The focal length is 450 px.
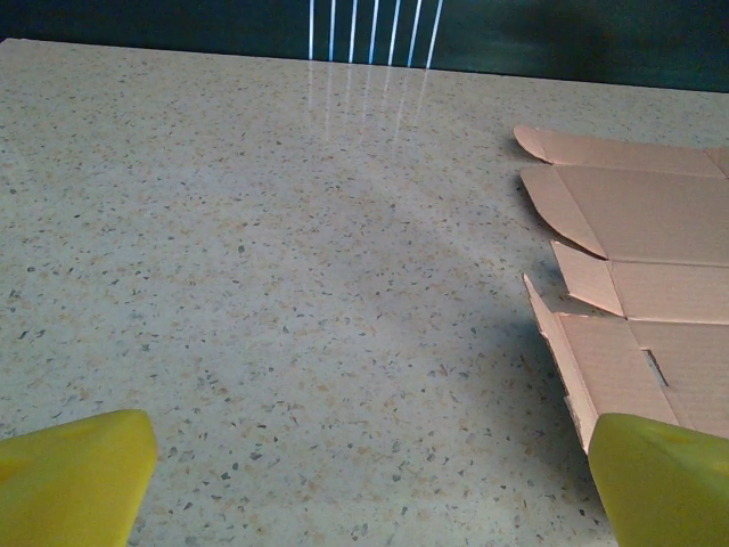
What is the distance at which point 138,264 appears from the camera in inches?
8.81

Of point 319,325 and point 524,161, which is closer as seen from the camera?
point 319,325

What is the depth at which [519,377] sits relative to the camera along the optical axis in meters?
0.201

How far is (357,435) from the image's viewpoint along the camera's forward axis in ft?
0.575

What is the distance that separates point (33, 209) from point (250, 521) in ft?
0.687

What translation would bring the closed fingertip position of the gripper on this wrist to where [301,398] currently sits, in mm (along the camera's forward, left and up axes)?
(91, 27, -18)

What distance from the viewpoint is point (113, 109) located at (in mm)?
320

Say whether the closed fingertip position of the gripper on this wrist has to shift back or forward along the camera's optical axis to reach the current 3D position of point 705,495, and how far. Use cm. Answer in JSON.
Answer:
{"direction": "back", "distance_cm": 3.0}

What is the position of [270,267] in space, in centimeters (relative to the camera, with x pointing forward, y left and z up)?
(23.1, 4.9, 0.3)

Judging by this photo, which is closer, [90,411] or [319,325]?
[90,411]

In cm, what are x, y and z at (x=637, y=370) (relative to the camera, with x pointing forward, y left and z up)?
(21.0, -13.0, -4.7)

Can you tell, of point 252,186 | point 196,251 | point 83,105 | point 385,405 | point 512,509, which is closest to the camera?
point 512,509

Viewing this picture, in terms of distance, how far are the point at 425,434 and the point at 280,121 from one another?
250 millimetres

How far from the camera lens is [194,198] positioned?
0.859 ft

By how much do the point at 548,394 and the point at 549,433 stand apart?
0.018 metres

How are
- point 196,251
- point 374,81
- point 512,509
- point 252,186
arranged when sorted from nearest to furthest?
point 512,509 < point 196,251 < point 252,186 < point 374,81

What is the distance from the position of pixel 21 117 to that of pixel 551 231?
0.363 metres

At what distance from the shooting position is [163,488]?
6.12 inches

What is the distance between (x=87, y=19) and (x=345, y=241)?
0.328 meters

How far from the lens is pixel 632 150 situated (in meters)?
0.355

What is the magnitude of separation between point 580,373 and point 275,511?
14.7 centimetres

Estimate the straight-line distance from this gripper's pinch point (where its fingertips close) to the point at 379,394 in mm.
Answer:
97

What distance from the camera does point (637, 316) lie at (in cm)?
23.4

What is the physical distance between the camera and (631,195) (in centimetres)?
31.1

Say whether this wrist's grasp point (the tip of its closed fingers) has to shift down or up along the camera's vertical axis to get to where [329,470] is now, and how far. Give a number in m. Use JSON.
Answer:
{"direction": "down", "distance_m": 0.040}

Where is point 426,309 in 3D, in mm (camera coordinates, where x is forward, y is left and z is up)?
(223, -31, -18)

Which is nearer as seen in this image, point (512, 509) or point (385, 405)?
point (512, 509)
